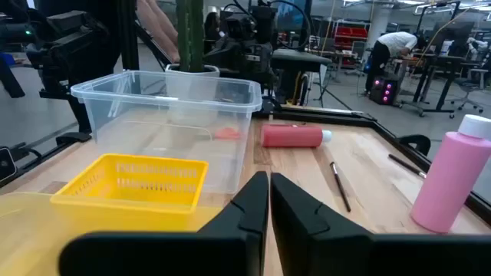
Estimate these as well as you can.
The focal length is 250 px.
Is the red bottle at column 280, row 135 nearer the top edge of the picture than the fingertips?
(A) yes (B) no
A
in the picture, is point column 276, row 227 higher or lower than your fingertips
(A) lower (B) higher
A
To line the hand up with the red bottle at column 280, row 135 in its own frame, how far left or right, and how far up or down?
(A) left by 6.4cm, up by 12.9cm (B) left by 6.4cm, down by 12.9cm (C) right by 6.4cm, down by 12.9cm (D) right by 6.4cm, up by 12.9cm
C
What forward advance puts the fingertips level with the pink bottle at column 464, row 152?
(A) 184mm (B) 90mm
A
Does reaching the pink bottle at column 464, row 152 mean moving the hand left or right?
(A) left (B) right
B
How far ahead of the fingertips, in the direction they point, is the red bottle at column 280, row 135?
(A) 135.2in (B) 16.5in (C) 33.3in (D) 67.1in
B
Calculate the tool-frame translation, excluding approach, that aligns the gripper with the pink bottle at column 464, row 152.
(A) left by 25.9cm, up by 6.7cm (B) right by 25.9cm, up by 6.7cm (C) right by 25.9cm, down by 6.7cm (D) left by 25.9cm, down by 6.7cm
C
